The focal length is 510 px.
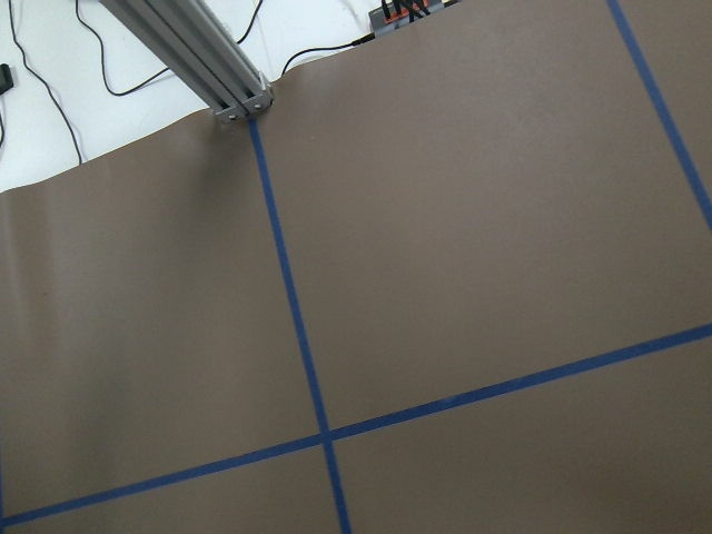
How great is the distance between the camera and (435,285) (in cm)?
50.1

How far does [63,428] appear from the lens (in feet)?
1.82

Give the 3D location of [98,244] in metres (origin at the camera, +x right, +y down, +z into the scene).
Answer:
(-0.301, -0.024, 0.598)

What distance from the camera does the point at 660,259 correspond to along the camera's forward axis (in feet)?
1.52

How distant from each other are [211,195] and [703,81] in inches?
20.18

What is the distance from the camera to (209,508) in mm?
501

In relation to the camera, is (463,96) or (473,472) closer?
(473,472)

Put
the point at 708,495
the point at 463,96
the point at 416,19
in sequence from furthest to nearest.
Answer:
the point at 416,19 > the point at 463,96 > the point at 708,495

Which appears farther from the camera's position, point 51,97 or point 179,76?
point 51,97

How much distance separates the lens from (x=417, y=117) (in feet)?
1.79

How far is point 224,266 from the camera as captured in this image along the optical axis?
55.6 cm

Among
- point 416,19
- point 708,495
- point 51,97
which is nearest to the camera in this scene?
point 708,495

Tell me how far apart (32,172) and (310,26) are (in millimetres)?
477

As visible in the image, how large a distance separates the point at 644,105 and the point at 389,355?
0.35 metres

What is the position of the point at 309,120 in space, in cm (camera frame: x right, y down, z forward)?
(-5.2, -16.1, 57.3)

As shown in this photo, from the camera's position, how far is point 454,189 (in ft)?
1.70

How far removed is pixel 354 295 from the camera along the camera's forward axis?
20.36 inches

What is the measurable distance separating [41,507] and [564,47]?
72.8 centimetres

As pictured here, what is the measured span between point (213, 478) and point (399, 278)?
271mm

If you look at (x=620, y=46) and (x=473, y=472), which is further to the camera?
(x=620, y=46)

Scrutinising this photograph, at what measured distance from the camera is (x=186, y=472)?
514mm

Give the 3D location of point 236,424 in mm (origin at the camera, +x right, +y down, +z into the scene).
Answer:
(-120, 160, 514)

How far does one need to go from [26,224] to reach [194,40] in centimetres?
33.7
